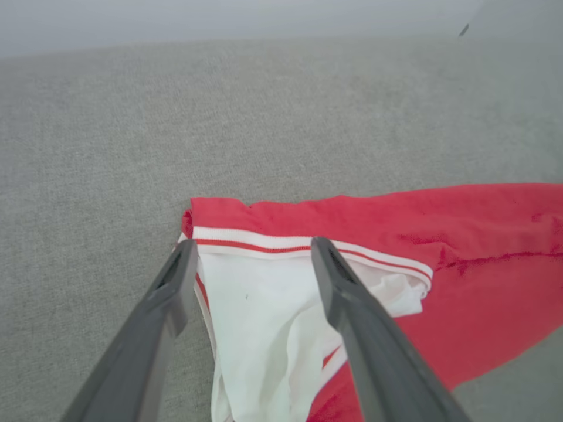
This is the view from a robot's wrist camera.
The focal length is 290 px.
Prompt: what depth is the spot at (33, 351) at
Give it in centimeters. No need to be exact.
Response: 17 cm

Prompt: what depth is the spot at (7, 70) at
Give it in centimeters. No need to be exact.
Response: 24 cm

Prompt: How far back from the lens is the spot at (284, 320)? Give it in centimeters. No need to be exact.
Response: 18 cm

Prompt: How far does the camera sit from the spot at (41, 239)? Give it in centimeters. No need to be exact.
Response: 19 cm

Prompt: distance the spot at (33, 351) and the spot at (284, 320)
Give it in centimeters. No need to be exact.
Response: 16 cm

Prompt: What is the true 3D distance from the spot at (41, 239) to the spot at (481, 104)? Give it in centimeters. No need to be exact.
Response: 46 cm

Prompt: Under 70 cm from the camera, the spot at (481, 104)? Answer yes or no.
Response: Yes

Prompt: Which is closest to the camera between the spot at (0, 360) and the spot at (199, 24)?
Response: The spot at (0, 360)

